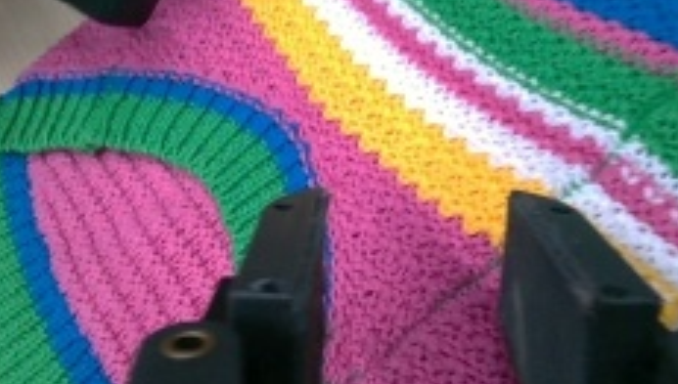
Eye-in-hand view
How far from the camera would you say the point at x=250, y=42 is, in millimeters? 162 millimeters
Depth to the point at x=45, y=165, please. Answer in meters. 0.172 meters
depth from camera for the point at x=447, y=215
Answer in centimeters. 10.5 centimeters
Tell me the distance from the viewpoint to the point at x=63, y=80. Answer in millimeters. 178 millimeters
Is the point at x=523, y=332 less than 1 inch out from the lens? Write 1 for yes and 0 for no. 0
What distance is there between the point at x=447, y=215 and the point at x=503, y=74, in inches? 1.3 inches
